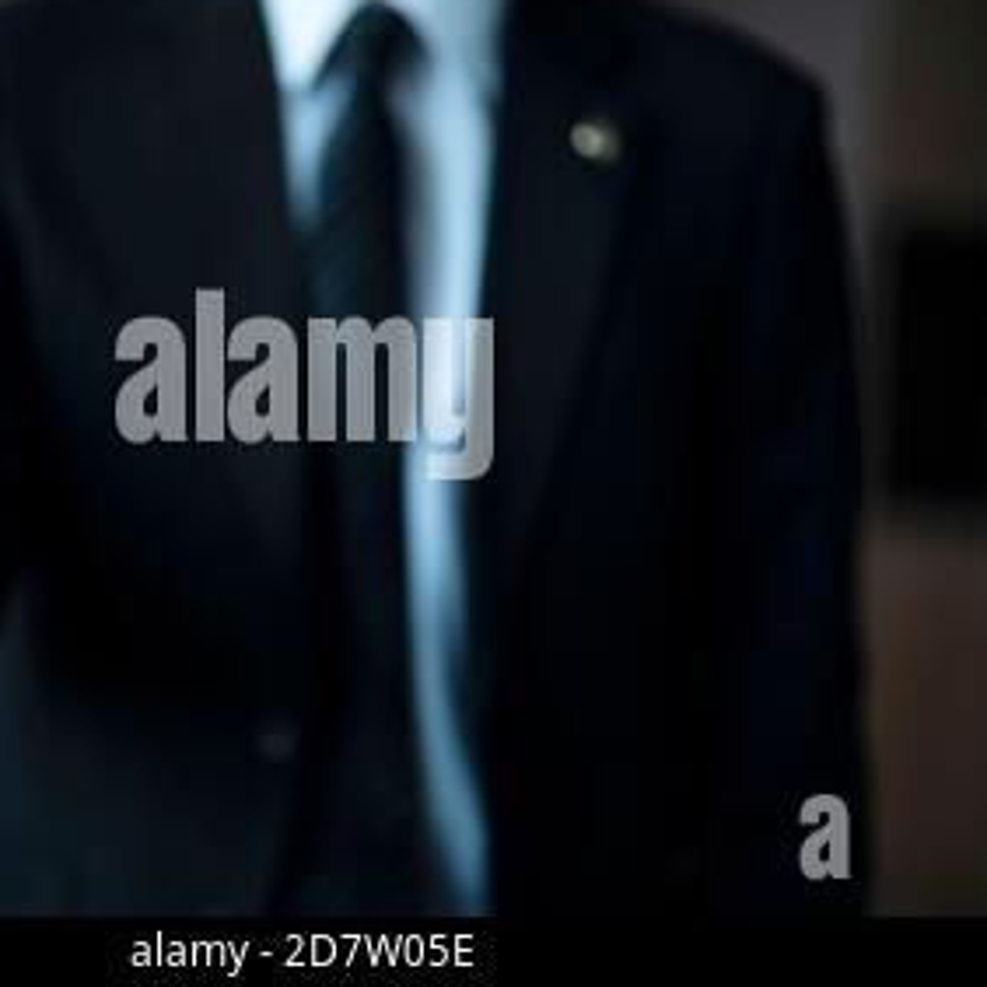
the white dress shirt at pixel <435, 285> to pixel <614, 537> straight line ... 0.16 m
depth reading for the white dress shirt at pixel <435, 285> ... 1.71 m
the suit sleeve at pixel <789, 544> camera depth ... 1.81 m
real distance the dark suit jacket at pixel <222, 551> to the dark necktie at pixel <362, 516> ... 0.07 m
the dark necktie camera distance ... 1.68 m
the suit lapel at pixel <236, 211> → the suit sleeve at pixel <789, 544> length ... 0.34 m
